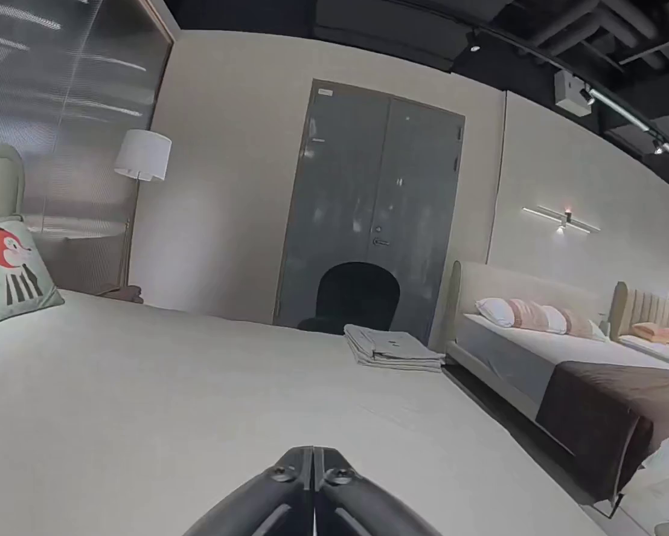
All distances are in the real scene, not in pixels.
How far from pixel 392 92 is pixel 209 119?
1654mm

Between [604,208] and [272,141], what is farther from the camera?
[604,208]

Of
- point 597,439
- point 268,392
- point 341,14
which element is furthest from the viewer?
point 341,14

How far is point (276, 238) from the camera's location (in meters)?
2.872

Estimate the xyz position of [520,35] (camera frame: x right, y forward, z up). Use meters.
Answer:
(1.970, 2.802, 2.521)

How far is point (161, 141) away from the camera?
200.7 cm

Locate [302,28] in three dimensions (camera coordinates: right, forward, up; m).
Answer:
(-0.282, 2.764, 2.283)

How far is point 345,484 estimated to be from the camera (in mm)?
87

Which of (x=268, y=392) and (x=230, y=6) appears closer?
(x=268, y=392)

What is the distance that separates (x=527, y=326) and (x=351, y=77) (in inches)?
103.36

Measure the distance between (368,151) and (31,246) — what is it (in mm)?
2586

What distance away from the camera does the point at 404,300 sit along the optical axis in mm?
3060

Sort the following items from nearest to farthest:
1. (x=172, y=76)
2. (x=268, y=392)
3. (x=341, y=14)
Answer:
1. (x=268, y=392)
2. (x=341, y=14)
3. (x=172, y=76)

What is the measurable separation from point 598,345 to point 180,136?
401.1 centimetres

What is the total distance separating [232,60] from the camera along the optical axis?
2716mm

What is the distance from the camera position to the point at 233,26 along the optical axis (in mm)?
2711

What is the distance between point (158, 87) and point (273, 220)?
1713mm

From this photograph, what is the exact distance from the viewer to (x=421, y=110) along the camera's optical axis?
2930 mm

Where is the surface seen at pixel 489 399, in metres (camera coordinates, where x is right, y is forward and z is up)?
(1.093, 2.115, -0.892)

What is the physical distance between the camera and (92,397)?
0.522 m

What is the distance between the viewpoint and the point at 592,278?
323.6 cm

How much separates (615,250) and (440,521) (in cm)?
437.3

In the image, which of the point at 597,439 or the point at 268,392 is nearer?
the point at 268,392
